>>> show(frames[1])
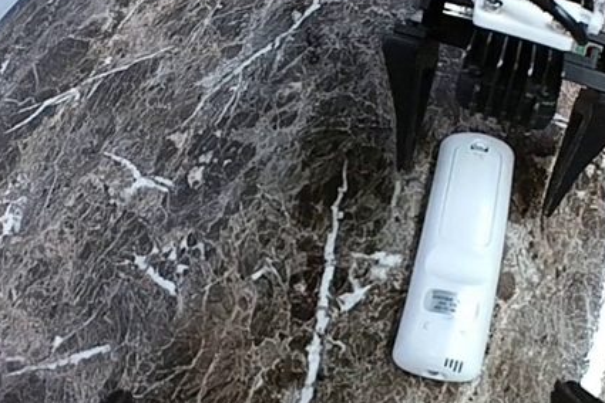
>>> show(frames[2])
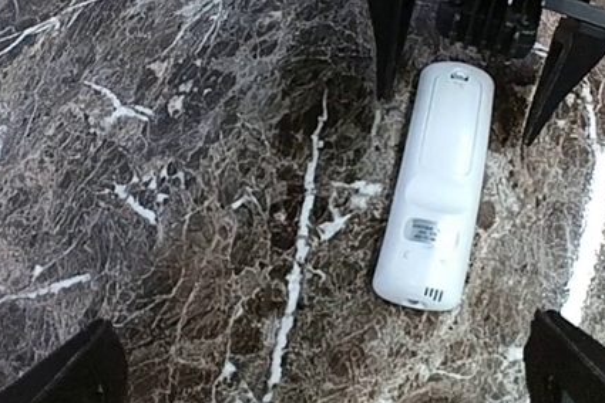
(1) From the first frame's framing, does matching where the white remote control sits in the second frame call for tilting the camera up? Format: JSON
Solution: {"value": "no"}
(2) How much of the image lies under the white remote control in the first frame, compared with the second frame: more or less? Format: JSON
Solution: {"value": "less"}
